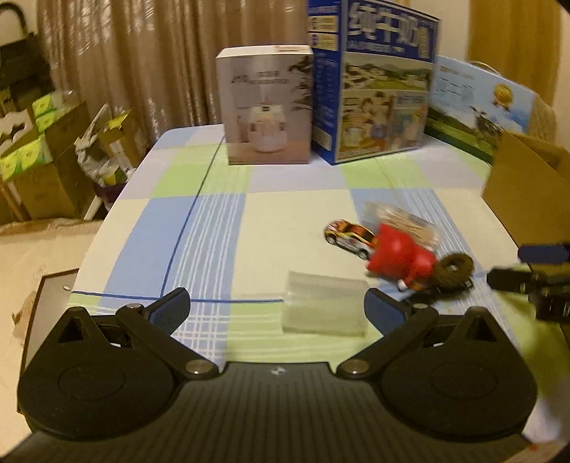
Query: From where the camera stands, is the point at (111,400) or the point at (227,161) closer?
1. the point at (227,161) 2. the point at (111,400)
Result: 2. the point at (111,400)
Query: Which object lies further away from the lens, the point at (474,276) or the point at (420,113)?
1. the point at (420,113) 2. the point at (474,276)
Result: 1. the point at (420,113)
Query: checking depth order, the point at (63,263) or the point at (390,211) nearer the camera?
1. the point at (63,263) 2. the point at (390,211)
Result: 2. the point at (390,211)
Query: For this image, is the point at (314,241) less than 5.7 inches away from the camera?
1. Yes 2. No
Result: 2. No
